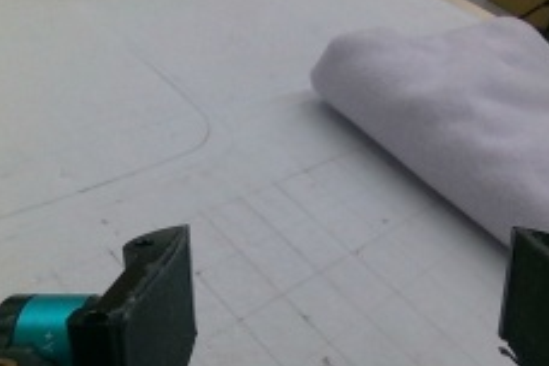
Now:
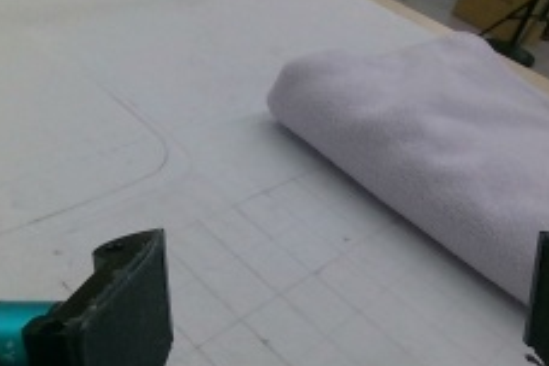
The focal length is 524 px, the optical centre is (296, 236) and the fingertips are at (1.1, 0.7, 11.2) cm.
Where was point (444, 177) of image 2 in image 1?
[492, 158]
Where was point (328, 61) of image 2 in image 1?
[376, 38]
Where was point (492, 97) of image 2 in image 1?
[540, 82]
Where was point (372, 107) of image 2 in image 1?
[420, 85]
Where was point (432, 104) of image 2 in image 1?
[479, 87]
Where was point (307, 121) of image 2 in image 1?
[352, 98]
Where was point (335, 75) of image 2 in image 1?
[383, 52]
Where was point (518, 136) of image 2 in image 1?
out of view
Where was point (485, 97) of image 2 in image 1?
[533, 82]
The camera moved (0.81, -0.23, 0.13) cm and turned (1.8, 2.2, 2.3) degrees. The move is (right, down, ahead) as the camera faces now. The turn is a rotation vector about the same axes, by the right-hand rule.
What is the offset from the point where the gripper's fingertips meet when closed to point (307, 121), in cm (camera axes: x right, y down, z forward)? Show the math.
In image 1: (352, 98)
Lens distortion: small, but the point shifts too little to triangulate reliably
Depth by eye ~ 25.8 cm
Right of the camera = (x - centre x) * depth / focal length = (307 - 296) * 25.8 / 524 = 0.5 cm
Down from the camera = (y - centre y) * depth / focal length = (121 - 236) * 25.8 / 524 = -5.7 cm
Offset = (right, down, depth) - fingertips = (0.5, -5.7, 25.8) - (1.1, 0.7, 11.2) = (-0.6, -6.4, 14.6) cm
Between the fingers? no
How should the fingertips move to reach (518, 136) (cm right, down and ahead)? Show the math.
In image 1: out of view, so can't triangulate
Depth by eye ~ 27.4 cm
Right of the camera = (x - centre x) * depth / focal length = (518 - 296) * 27.4 / 524 = 11.6 cm
Down from the camera = (y - centre y) * depth / focal length = (136 - 236) * 27.4 / 524 = -5.2 cm
Offset = (right, down, depth) - fingertips = (11.6, -5.2, 27.4) - (1.1, 0.7, 11.2) = (10.5, -5.9, 16.2) cm
Between the fingers? no
